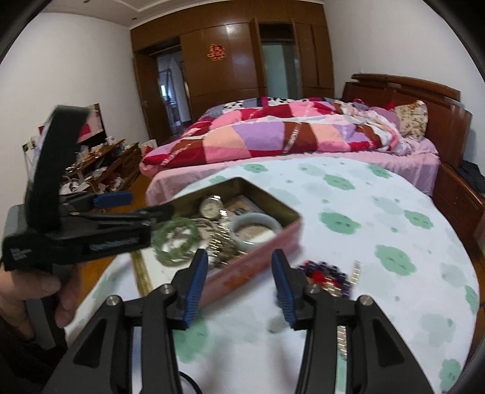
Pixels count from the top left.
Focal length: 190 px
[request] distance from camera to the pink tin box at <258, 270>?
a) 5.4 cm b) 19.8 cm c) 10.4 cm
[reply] b
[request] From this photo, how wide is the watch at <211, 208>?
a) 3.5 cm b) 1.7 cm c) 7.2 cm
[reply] a
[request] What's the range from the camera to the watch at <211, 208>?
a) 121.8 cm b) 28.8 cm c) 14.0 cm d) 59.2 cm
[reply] b
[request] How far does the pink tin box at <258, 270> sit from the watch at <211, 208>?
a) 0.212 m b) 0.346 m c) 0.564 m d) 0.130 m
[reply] d
